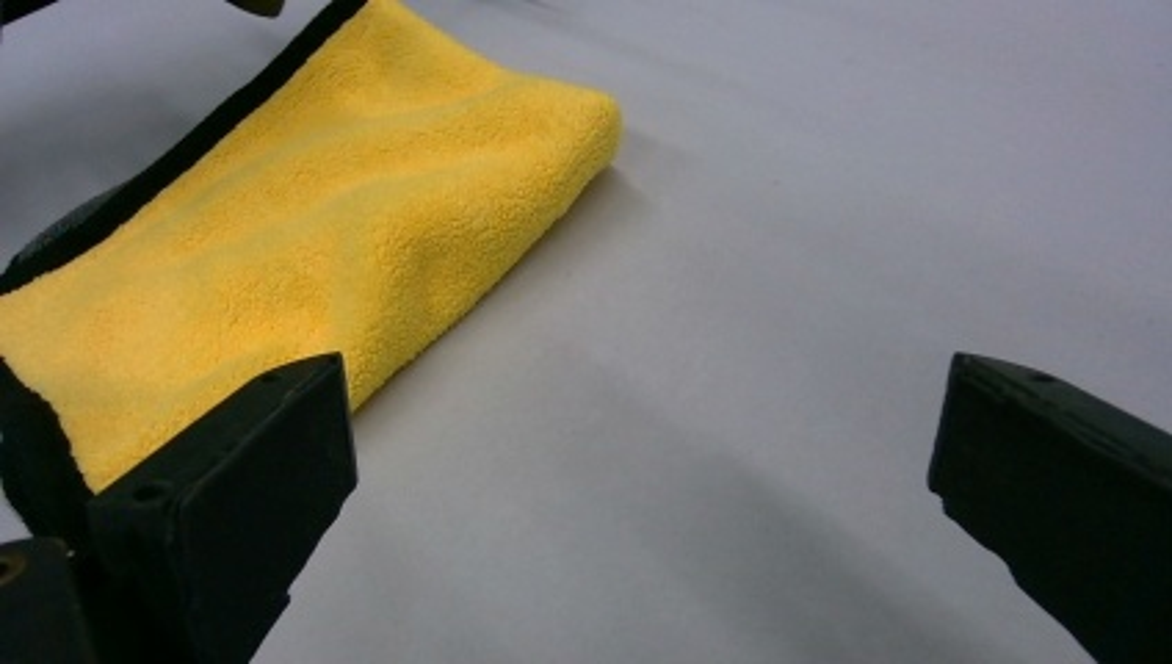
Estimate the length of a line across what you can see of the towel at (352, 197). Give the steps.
True size ≈ 17.7 cm
Edges: (65, 435), (509, 69)
Apparent size = √((509 − 65)² + (435 − 69)²) = 575 px
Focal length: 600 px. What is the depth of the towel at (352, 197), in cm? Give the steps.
Distance from the camera = focal length × true size ÷ apparent size = 600 × 17.7 ÷ 575 = 18.5 cm
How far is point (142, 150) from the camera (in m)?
0.276
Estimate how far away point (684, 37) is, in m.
0.253
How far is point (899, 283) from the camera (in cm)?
16.7
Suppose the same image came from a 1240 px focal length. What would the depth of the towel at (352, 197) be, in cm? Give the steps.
Distance from the camera = focal length × true size ÷ apparent size = 1240 × 17.7 ÷ 575 = 38.2 cm
